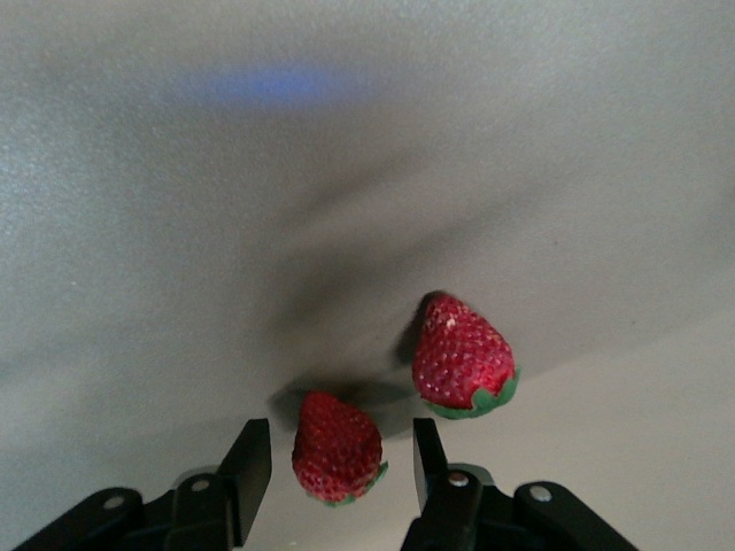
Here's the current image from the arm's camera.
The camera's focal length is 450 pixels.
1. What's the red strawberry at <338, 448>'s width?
About 3.2 cm, judging by the image.
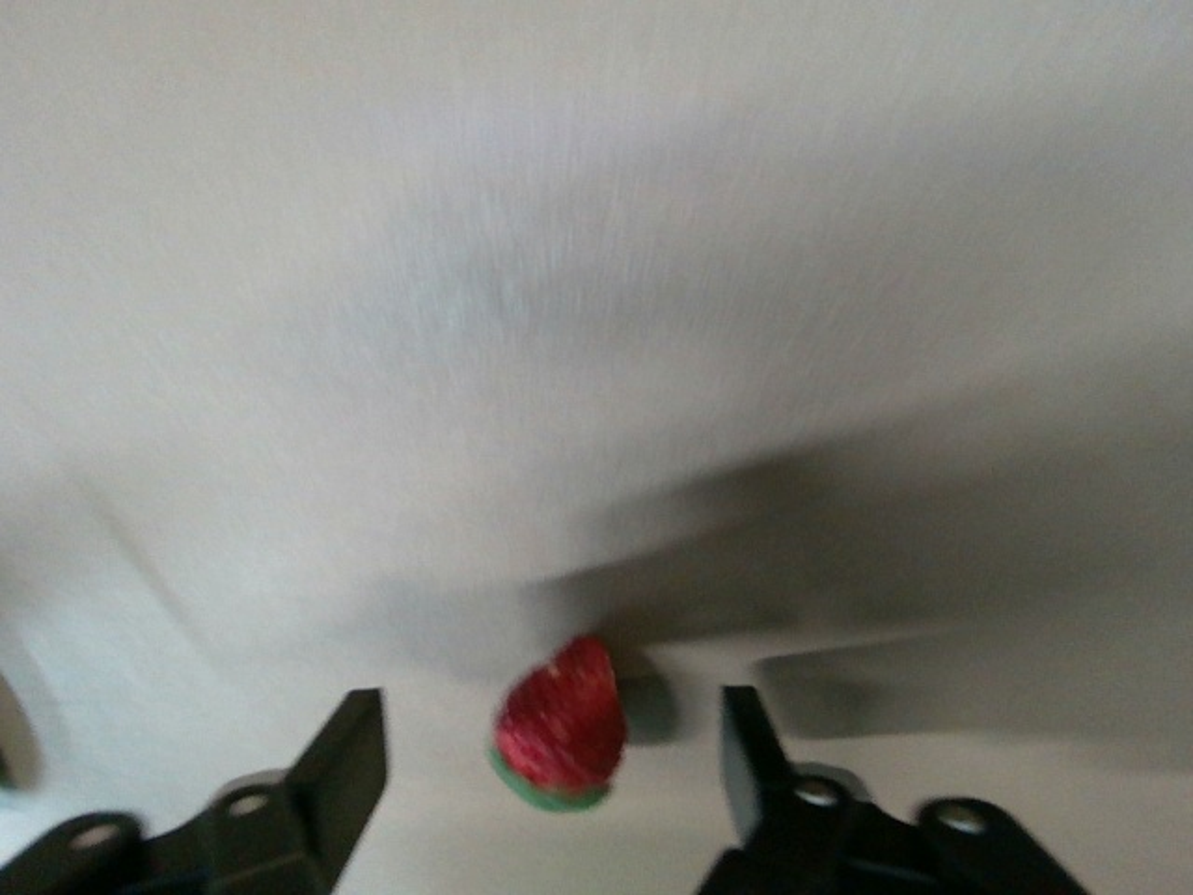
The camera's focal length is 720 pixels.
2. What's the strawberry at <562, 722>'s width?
About 2.7 cm, judging by the image.
